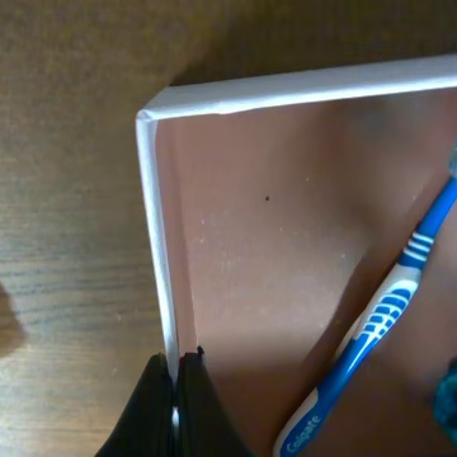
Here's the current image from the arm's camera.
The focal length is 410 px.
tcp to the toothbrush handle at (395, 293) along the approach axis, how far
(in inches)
2.7 in
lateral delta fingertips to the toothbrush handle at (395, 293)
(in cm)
9.0 cm to the right
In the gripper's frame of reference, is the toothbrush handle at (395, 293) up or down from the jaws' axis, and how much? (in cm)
2.5 cm down
